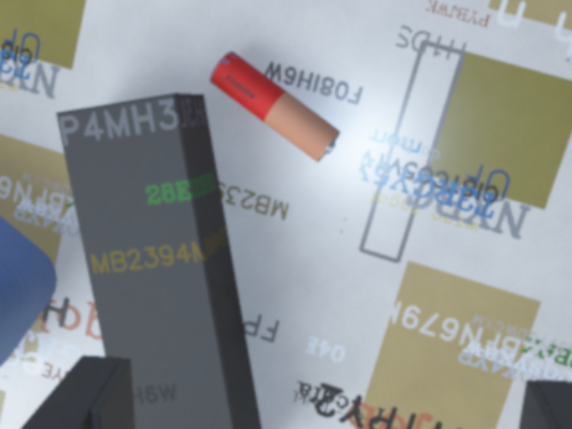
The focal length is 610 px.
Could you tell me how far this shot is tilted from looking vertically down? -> 16°
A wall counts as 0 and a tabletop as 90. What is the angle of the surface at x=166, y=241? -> 90°
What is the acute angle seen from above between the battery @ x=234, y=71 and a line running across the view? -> 36°
